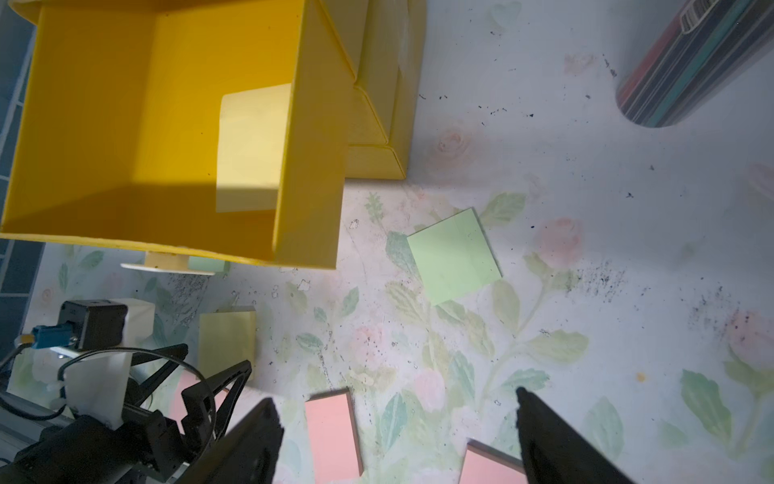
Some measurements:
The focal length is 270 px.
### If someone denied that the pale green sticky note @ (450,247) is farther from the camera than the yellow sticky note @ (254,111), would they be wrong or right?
wrong

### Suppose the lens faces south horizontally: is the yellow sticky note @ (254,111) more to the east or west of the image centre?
east

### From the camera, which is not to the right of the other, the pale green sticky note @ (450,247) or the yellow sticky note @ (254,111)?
the yellow sticky note

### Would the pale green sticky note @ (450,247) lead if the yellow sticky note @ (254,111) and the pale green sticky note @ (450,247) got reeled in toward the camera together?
no

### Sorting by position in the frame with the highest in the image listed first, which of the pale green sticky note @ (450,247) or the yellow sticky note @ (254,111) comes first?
the yellow sticky note

